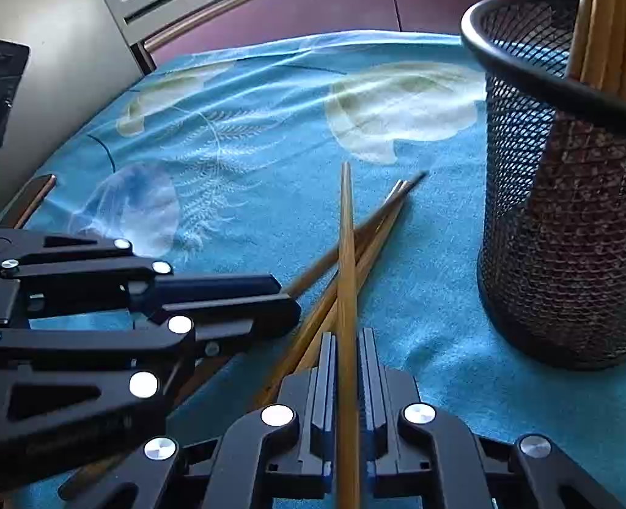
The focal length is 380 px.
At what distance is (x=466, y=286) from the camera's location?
137 millimetres

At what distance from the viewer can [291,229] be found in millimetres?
186

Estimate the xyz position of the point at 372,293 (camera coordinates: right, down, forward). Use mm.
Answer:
(24, 16, 148)

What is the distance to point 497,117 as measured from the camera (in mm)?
82

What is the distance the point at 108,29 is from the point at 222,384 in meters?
0.579

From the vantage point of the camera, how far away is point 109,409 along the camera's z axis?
0.074 meters

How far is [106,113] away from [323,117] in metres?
0.376

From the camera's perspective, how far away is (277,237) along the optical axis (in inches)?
7.31

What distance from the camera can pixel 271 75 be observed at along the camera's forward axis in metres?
0.318

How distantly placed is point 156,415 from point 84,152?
40.1cm

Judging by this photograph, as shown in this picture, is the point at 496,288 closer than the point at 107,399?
No

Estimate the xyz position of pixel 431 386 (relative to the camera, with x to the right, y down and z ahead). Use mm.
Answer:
(39, 45, 117)

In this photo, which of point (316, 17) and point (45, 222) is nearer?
point (45, 222)

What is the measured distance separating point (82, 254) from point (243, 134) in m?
0.164

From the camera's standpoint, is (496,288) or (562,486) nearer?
(562,486)

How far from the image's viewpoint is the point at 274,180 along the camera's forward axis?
21.7 cm

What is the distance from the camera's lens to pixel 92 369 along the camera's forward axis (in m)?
0.087

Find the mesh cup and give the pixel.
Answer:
(610, 219)
